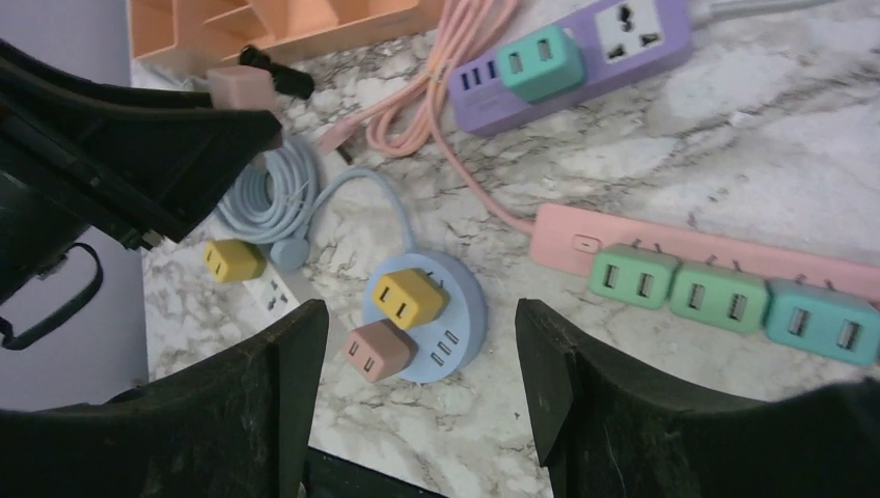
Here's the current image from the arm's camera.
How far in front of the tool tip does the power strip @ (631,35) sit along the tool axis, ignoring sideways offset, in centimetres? roughly 19.0 cm
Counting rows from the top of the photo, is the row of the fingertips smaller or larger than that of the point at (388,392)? smaller
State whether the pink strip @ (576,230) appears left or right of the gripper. right
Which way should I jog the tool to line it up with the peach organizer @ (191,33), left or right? left
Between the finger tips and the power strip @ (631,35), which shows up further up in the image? the power strip @ (631,35)
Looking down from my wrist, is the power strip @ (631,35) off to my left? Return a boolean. false
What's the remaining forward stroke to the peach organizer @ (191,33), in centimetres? roughly 35.3 cm
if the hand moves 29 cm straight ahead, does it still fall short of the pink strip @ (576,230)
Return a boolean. false
